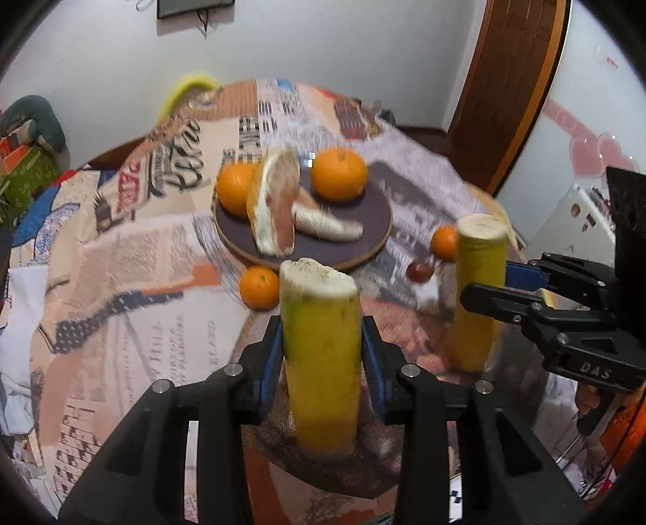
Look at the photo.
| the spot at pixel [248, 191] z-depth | 0.209 m |
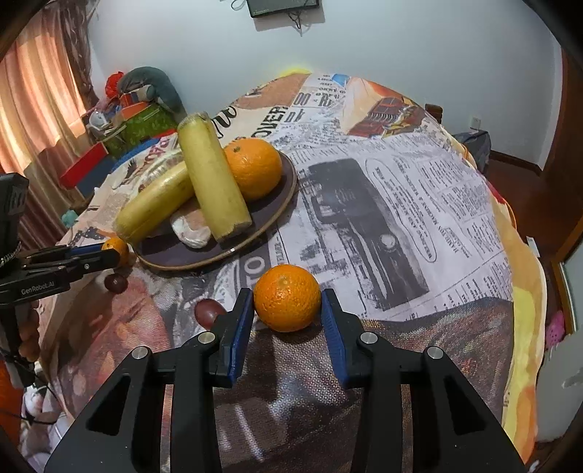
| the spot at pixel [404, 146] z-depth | 0.263 m |
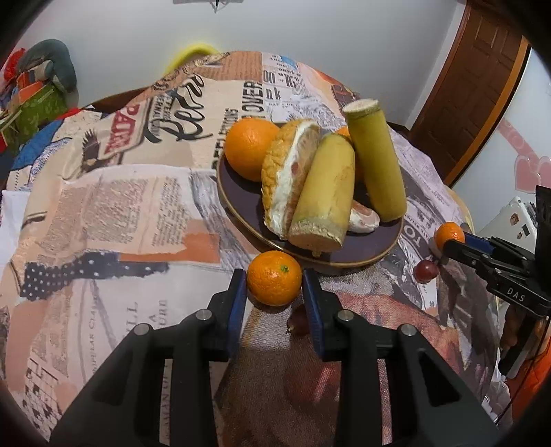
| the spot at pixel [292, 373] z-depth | 0.103 m |
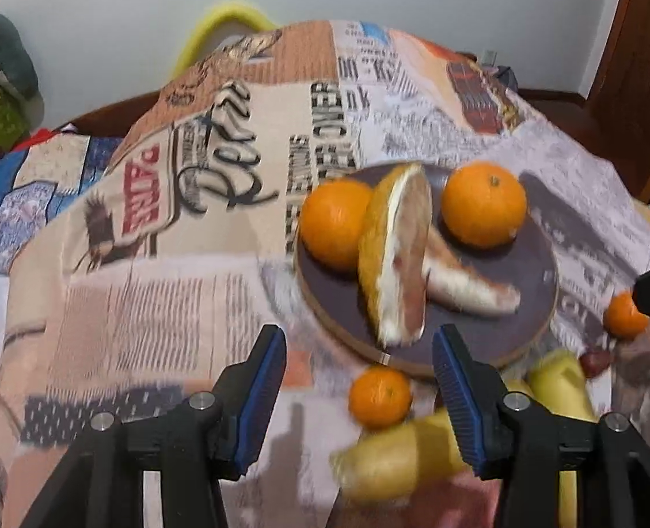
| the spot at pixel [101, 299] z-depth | 0.231 m |
